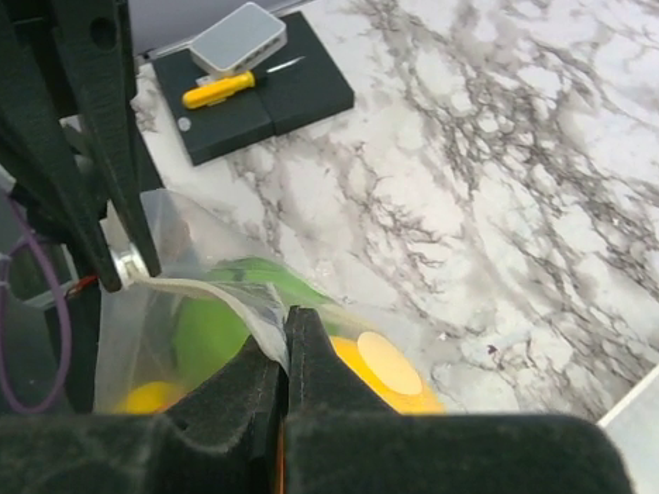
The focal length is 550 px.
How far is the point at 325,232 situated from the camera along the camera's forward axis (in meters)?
0.573

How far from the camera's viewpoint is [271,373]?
3.78 inches

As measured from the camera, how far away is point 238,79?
2.049 feet

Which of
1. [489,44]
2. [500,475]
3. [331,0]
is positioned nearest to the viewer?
[500,475]

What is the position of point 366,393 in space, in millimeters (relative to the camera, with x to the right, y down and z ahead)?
(6, 23, 87)

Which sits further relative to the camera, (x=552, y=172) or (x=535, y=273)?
(x=552, y=172)

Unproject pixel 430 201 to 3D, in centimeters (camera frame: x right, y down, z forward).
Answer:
(10.6, -4.8, 58.6)

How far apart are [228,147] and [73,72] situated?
460mm

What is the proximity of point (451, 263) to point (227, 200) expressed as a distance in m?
0.245

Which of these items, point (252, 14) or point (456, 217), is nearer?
point (456, 217)

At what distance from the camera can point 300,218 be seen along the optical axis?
582mm

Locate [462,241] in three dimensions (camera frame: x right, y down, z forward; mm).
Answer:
(134, -6, 562)

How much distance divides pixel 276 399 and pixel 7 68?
0.128 metres

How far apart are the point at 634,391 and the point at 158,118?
1.837 feet

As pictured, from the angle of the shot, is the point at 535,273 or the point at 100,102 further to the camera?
the point at 535,273

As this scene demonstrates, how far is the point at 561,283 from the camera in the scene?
536 millimetres

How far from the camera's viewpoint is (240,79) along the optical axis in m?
0.624

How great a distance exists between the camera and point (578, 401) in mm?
483

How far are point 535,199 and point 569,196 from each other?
3.6cm

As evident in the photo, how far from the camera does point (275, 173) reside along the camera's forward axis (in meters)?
0.611

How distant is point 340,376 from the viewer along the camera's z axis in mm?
94

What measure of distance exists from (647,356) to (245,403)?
20.43 inches

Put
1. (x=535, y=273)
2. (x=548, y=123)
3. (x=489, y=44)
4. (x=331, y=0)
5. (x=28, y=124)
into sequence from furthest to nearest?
(x=331, y=0) > (x=489, y=44) > (x=548, y=123) > (x=535, y=273) > (x=28, y=124)
